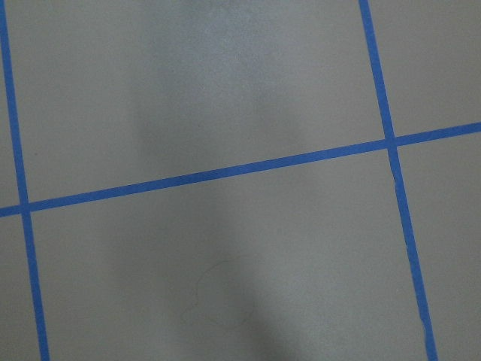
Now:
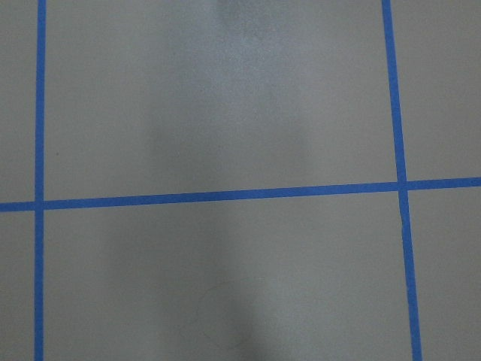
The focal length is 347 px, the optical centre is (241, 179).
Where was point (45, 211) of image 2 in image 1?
[32, 213]
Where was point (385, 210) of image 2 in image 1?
[376, 169]
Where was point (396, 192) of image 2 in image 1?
[385, 150]
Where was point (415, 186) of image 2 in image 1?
[404, 142]
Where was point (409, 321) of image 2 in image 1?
[413, 279]
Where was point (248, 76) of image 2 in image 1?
[220, 49]
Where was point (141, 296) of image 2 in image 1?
[139, 286]
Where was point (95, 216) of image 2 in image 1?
[83, 212]
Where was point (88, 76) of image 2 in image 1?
[57, 70]
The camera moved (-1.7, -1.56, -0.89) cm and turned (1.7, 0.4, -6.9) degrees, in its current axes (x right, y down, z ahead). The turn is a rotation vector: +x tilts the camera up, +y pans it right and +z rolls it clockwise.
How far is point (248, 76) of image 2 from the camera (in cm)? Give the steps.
Same point in image 1: (220, 49)
Lens distortion: small
With the camera's turn undone = (220, 49) rotated by (-1.7, -0.4, 6.9) degrees = (233, 59)
Parallax in y = 59 - 76 = -17 px
Pixels from centre = 59 - 179 = -120 px
Depth = (focal length * move down - pixels from centre * move ahead) / parallax = (347 * (-1.56) - (-120) * (-0.89)) / (-17) = (-541.32 - 106.8) / (-17) = -648.12 / (-17) = 38.1 cm
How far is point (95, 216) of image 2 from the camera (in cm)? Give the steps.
Same point in image 1: (83, 212)
Lens distortion: small
With the camera's turn undone = (83, 212) rotated by (-1.7, -0.4, 6.9) degrees = (76, 203)
Parallax in x = 76 - 95 = -19 px
Pixels from centre = 76 - 241 = -165 px
Depth = (focal length * move right - pixels from centre * move ahead) / parallax = (347 * (-1.7) - (-165) * (-0.89)) / (-19) = (-589.9 - 146.85) / (-19) = -736.75 / (-19) = 38.8 cm
